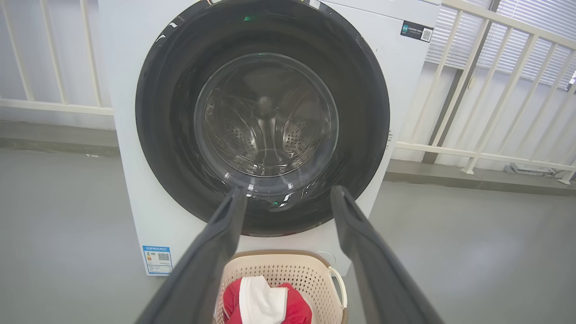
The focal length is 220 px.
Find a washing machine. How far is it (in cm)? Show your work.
Position in the image: (263, 86)
Endpoints: (118, 137), (395, 137)
Apparent size = 395 − 118 = 277 px
True size ≈ 61.1 cm
Distance from the camera = focal length × true size ÷ apparent size = 220 × 61.1 ÷ 277 = 48.5 cm
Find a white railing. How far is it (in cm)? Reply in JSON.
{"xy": [487, 16], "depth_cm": 127.6}
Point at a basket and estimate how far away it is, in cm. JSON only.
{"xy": [299, 268], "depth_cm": 64.4}
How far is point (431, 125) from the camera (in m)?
1.69
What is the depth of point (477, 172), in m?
1.78
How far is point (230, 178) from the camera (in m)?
0.54
